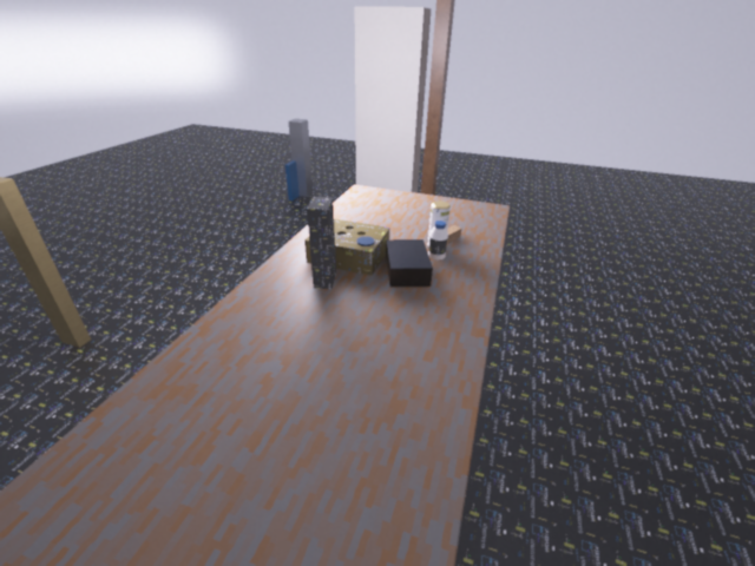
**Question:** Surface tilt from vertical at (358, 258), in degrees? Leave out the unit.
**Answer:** 0

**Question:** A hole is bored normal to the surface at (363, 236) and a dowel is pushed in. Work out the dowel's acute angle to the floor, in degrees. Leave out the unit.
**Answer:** 84

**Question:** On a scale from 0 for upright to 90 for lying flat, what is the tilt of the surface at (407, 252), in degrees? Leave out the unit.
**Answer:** 90

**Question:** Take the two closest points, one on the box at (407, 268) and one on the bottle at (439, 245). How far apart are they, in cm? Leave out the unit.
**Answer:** 2.0

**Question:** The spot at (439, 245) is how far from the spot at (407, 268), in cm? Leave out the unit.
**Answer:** 17.3

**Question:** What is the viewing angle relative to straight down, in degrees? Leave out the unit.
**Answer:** 57

